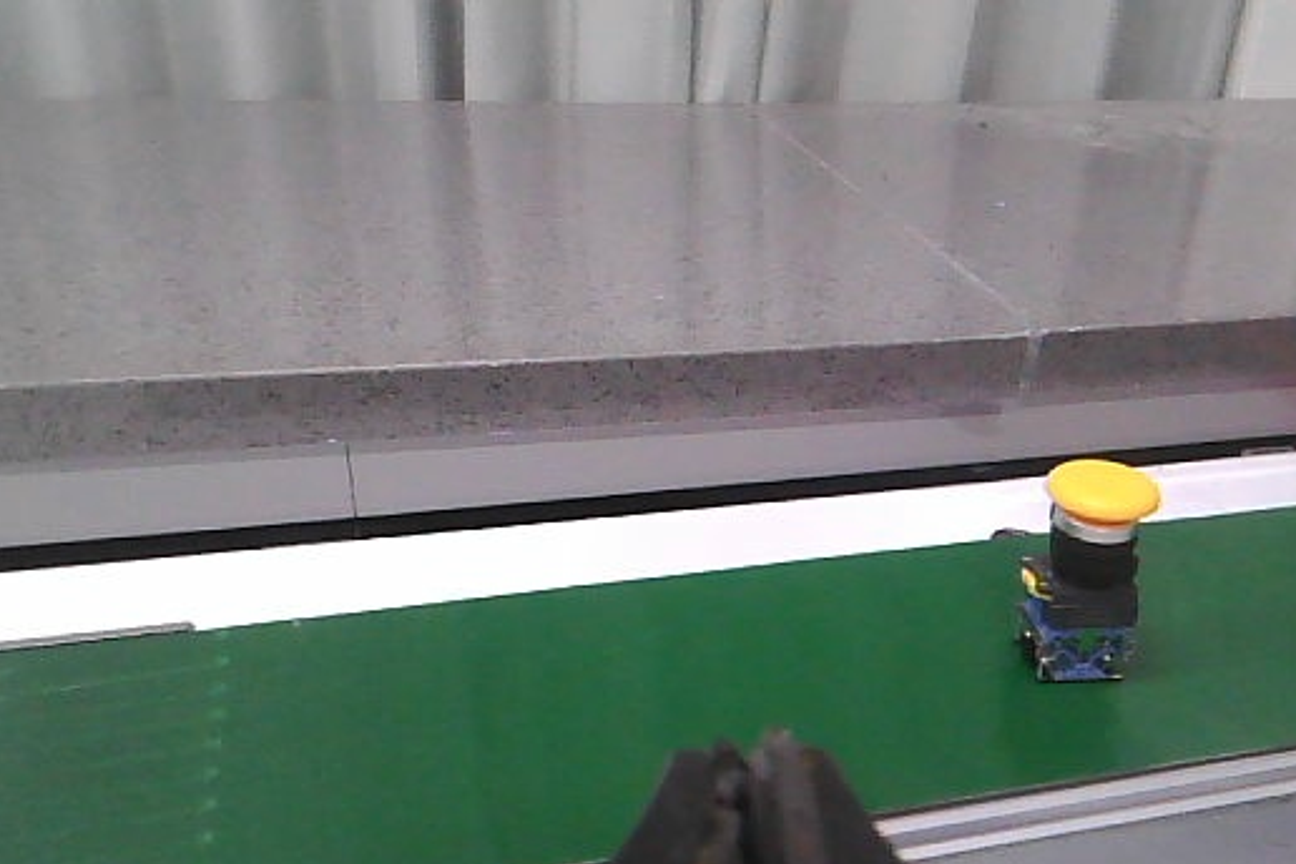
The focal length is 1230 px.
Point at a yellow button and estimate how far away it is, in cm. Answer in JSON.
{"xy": [1098, 491], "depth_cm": 43.1}
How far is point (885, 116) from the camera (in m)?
1.18
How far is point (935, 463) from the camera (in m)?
0.73
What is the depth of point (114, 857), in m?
0.35
